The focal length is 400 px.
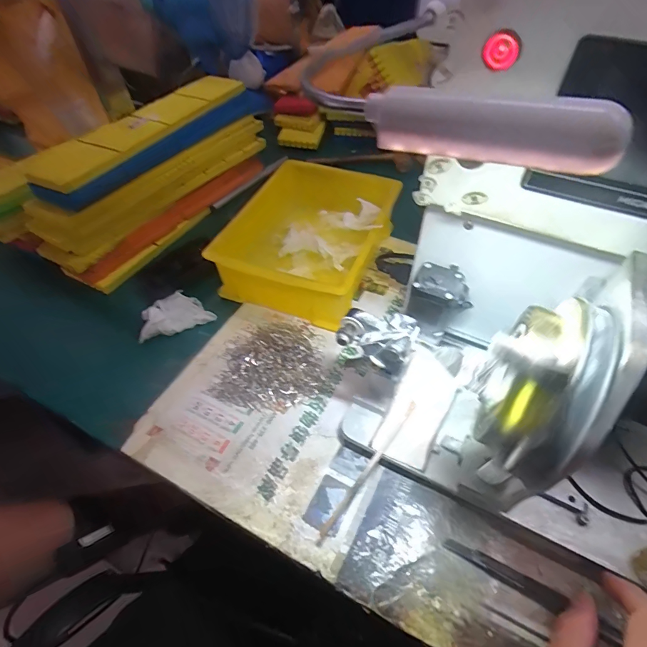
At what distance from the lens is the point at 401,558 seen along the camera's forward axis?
32.1 cm

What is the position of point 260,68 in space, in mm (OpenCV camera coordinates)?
(-130, -529, 830)

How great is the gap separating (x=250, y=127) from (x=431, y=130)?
1.842 feet

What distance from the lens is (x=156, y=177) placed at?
525mm

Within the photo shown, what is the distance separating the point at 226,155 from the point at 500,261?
1.455ft

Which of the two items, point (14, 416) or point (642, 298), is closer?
point (642, 298)

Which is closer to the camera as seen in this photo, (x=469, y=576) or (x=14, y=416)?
(x=469, y=576)

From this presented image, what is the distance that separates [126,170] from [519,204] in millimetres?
434

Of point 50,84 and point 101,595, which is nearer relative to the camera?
point 101,595

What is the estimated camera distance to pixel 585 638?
10.38 inches

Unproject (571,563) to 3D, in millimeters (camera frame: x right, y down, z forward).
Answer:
(200, 194, 319)

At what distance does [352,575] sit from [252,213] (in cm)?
42.4

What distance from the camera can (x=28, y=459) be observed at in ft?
3.721

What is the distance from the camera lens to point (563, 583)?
0.309 meters

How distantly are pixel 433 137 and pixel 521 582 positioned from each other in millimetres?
335

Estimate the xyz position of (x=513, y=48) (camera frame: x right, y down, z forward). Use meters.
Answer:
(0.108, -0.156, 0.229)

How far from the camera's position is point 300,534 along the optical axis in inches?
13.13

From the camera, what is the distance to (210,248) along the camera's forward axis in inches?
18.21

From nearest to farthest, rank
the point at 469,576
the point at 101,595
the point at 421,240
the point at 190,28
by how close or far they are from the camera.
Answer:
the point at 469,576 < the point at 421,240 < the point at 101,595 < the point at 190,28

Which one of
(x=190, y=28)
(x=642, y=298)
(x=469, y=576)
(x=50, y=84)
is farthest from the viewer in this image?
(x=190, y=28)

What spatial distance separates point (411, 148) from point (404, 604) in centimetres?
31.9

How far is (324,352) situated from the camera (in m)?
0.452

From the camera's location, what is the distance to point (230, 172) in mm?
632
